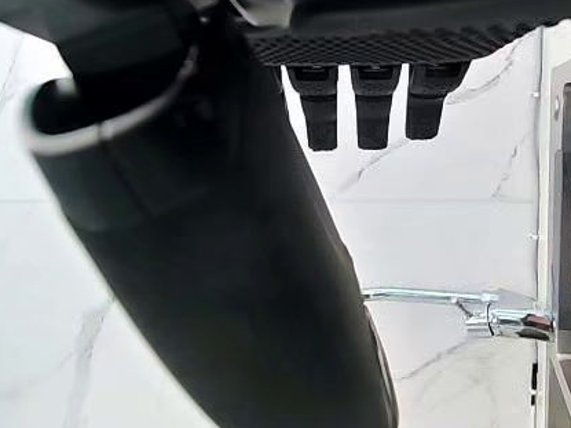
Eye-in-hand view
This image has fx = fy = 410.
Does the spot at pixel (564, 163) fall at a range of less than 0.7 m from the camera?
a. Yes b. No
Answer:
a
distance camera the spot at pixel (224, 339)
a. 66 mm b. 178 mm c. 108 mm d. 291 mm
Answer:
a
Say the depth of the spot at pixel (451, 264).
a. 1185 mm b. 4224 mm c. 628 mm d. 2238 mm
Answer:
c
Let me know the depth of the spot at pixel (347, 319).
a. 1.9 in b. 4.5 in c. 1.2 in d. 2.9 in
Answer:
d
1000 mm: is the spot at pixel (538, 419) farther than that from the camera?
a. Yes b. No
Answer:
b
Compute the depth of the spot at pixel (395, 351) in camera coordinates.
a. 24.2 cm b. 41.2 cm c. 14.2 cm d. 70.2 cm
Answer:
d
